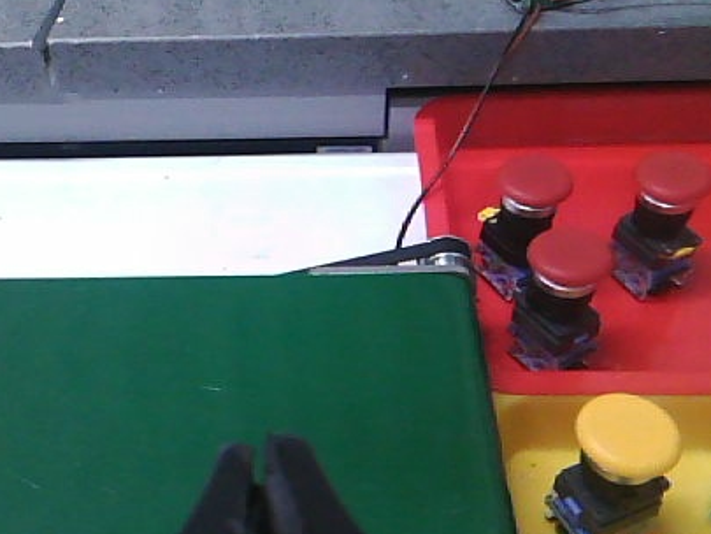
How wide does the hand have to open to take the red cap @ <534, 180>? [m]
0.04m
